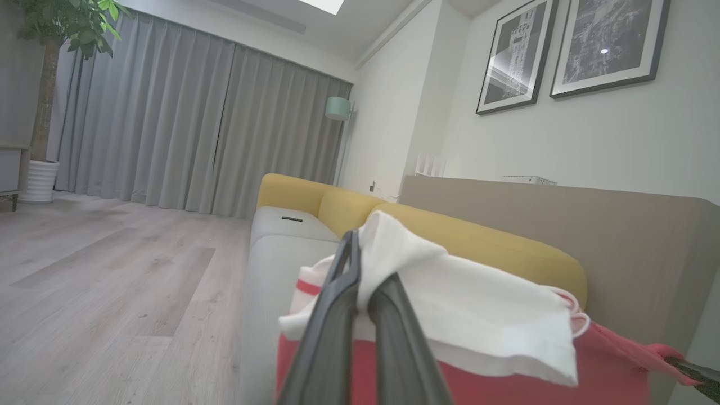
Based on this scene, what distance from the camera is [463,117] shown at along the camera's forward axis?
6.293 ft

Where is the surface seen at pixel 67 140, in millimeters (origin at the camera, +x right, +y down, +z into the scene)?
(-3123, -803, 2767)

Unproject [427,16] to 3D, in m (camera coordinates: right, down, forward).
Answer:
(0.519, -1.541, 2.077)

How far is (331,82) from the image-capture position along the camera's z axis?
11.983ft

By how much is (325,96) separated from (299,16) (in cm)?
95.5

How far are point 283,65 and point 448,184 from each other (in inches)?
114.80

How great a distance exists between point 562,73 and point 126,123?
12.947ft

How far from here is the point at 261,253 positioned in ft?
4.202

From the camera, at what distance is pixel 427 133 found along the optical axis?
2029mm

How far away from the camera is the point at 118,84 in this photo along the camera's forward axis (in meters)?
2.865

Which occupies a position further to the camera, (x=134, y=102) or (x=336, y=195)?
(x=134, y=102)

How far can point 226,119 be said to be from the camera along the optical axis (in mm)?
3284

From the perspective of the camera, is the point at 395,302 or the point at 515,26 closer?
the point at 395,302

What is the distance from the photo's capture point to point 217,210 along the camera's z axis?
340.4cm

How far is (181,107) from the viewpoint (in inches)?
122.22

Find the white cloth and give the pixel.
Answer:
(450,304)

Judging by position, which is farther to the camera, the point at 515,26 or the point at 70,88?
the point at 70,88

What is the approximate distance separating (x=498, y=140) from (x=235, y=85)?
3.065m
